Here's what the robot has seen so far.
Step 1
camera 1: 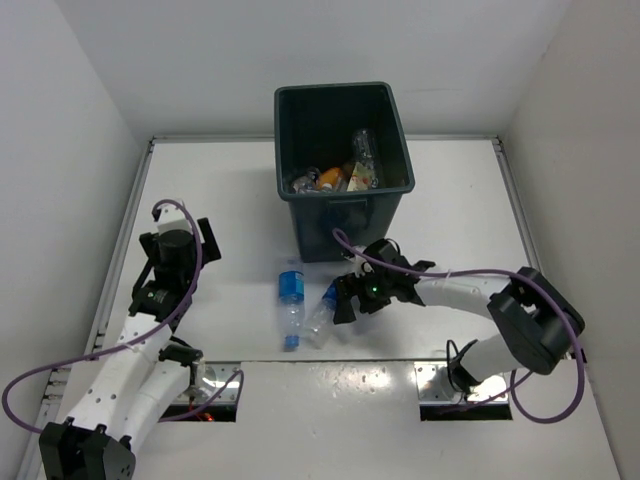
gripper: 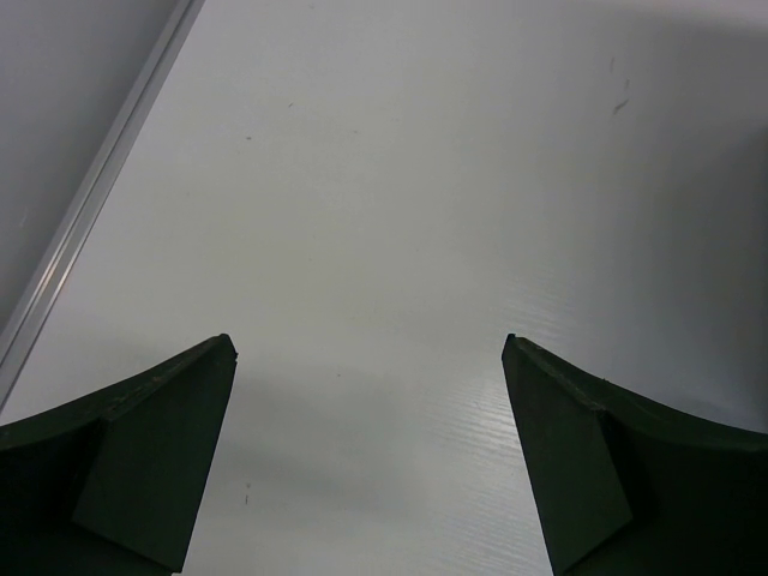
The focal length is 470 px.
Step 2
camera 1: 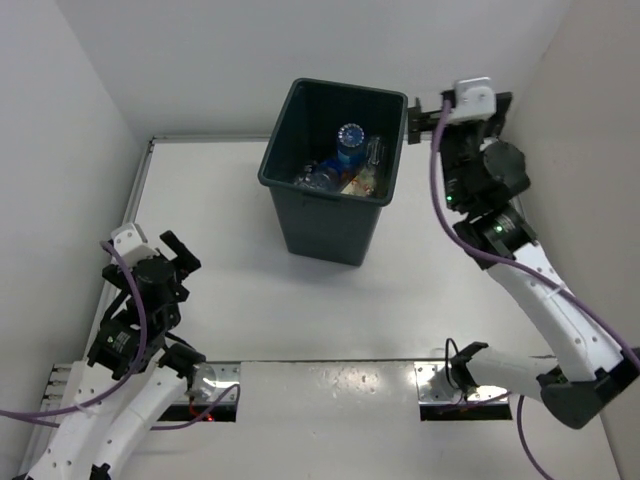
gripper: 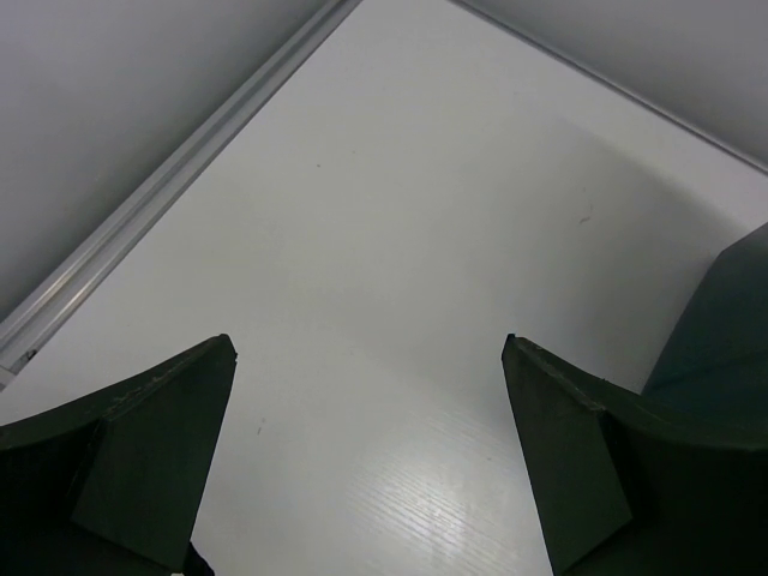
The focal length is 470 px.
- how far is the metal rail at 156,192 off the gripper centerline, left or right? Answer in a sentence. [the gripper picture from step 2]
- The left/right displacement of the metal rail at 156,192 relative to the tool tip is 20.8 centimeters to the left.
